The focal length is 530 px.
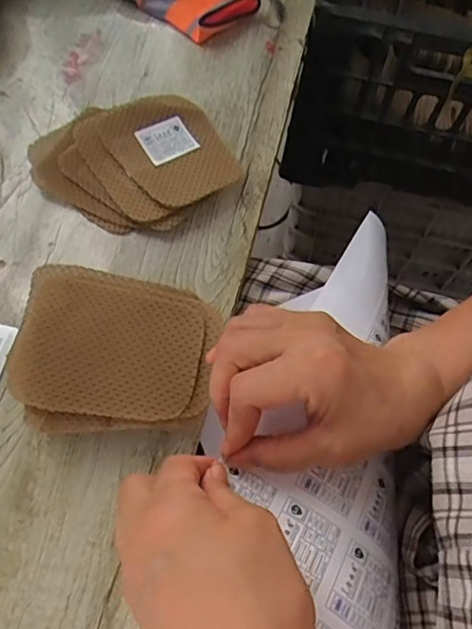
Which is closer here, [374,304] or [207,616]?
[207,616]

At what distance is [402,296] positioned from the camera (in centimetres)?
45.3

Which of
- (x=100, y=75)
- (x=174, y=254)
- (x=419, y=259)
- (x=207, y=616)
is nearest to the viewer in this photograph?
(x=207, y=616)

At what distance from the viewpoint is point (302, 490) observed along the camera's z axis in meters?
0.298

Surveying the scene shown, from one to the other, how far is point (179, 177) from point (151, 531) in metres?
0.307

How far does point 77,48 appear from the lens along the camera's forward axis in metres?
0.542

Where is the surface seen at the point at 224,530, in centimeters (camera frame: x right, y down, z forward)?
(-0.5, 9.0, 22.4)

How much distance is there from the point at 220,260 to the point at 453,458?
245mm

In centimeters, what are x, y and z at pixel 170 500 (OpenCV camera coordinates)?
(-2.9, 8.2, 23.5)

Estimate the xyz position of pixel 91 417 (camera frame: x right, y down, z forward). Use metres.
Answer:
(-0.098, 0.070, 0.360)

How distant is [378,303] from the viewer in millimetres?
386

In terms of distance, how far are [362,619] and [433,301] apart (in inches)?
10.27

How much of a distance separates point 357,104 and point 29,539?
550mm

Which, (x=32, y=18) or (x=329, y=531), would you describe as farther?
(x=32, y=18)

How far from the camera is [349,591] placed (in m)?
0.278

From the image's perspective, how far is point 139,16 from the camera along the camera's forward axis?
557 millimetres

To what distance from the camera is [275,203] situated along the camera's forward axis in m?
1.067

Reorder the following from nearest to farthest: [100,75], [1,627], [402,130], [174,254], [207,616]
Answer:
[207,616] → [1,627] → [174,254] → [100,75] → [402,130]

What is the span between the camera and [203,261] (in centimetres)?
44.2

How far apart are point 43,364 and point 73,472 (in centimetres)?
8.0

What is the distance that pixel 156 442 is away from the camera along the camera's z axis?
385 mm

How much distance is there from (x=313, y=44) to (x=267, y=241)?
524mm

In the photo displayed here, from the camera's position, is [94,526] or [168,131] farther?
[168,131]
